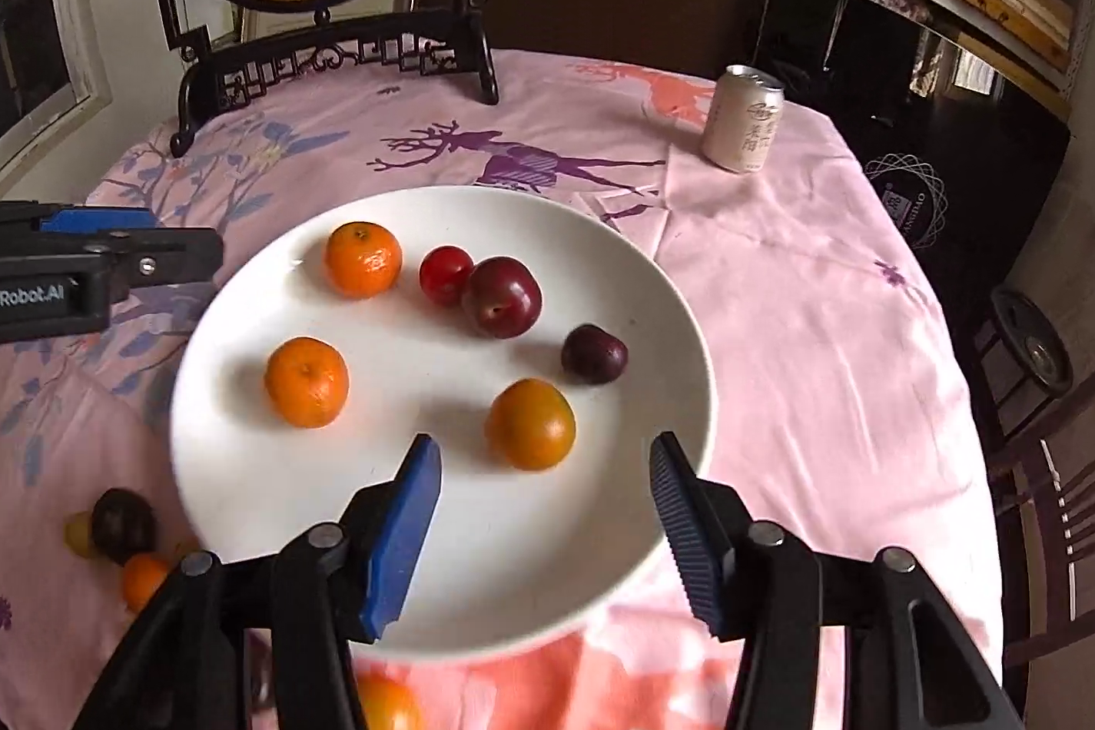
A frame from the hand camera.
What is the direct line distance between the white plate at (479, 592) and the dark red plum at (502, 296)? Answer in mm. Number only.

131

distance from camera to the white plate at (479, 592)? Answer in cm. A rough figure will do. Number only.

16

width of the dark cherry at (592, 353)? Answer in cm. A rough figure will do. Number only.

3

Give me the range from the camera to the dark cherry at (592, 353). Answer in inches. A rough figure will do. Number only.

8

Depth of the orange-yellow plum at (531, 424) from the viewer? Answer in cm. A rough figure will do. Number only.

18

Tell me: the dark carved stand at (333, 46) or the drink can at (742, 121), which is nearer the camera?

drink can

